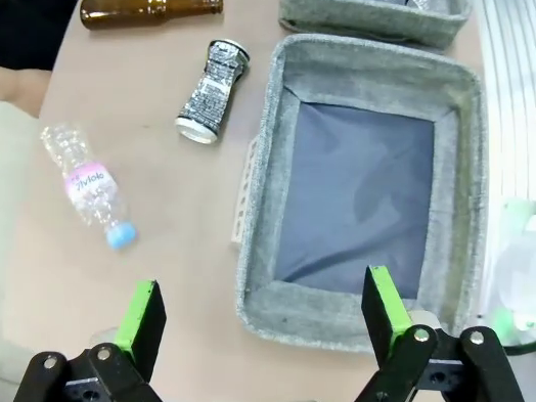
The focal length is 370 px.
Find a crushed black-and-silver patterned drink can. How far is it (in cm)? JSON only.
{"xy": [197, 122], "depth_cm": 37.8}
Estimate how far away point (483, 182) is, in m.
0.29
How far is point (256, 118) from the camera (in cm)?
42.1
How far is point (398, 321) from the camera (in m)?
0.10
